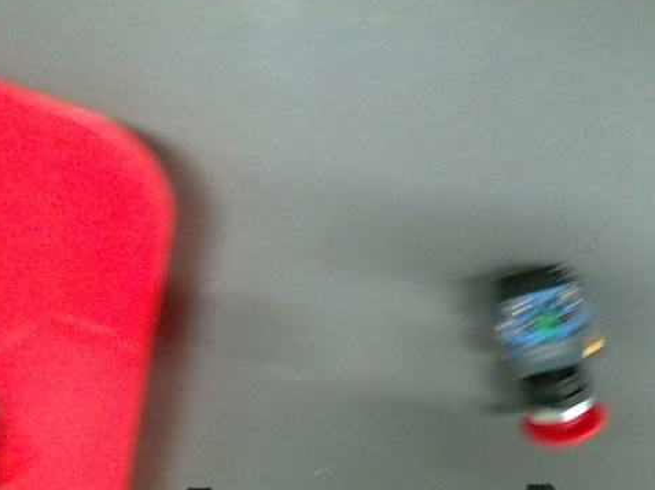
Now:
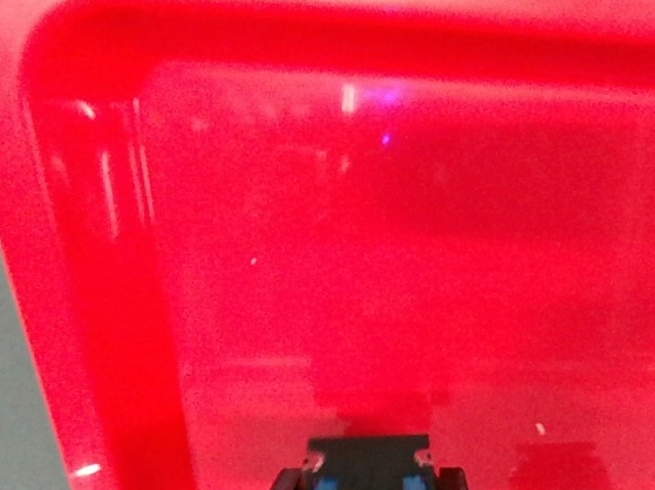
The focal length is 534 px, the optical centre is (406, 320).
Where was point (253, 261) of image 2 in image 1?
out of view
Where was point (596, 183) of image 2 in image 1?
out of view
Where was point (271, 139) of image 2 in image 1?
out of view
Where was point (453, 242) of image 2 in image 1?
out of view
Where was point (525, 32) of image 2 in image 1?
out of view
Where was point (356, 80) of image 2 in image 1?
out of view
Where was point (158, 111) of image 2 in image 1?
out of view
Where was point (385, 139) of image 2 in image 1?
out of view
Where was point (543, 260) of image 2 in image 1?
out of view
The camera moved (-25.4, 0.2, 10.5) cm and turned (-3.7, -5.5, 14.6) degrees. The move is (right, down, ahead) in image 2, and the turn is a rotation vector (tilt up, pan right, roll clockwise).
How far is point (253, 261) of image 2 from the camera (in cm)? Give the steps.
In image 1: out of view, so can't triangulate
Estimated depth ≈ 15.5 cm
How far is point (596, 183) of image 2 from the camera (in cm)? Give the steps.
In image 1: out of view, so can't triangulate
Estimated depth ≈ 14.6 cm
